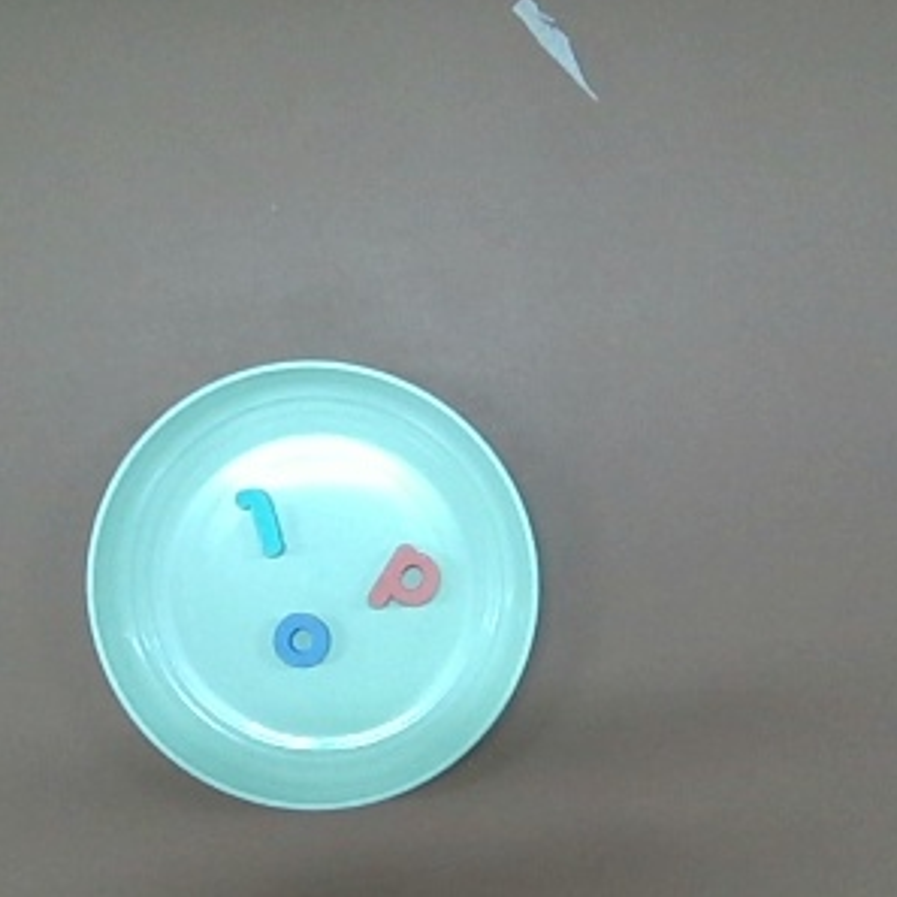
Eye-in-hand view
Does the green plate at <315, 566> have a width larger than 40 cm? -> no
